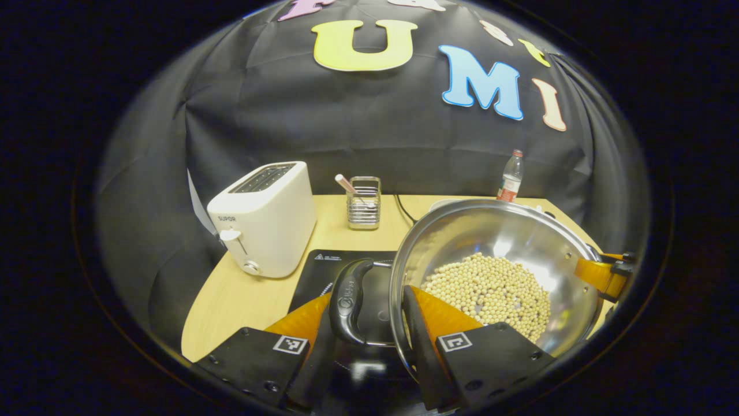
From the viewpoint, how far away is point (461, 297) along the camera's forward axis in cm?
17.9

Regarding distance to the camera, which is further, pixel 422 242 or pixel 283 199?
pixel 283 199

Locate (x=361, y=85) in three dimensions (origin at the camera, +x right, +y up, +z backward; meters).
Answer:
(-0.021, 0.414, -0.423)

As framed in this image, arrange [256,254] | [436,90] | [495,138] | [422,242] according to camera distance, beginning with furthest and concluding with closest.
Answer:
[495,138], [436,90], [256,254], [422,242]

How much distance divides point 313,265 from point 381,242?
0.18 metres

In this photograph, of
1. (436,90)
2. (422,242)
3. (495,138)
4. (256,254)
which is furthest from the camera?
(495,138)

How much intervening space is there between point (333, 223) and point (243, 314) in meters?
0.34

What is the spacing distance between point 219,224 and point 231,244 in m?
0.05

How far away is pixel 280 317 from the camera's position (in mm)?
232

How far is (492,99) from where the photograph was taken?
43.0 centimetres

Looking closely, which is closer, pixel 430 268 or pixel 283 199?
pixel 430 268

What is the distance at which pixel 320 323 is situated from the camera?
0.09 meters

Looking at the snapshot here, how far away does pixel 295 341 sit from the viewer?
6.2cm

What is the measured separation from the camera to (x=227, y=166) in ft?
1.64

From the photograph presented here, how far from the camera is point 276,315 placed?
0.769 ft

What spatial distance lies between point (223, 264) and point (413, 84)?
766mm

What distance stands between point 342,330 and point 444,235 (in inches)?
6.90

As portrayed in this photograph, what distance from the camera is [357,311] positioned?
105 mm

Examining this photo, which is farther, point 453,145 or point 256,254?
point 453,145

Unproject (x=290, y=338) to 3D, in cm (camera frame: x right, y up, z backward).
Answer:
(-3.9, -7.2, -6.4)

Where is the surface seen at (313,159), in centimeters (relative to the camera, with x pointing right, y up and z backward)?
(-17.8, 18.5, -55.4)

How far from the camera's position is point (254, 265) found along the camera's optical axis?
271 millimetres

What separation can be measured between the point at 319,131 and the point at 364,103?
16.6cm
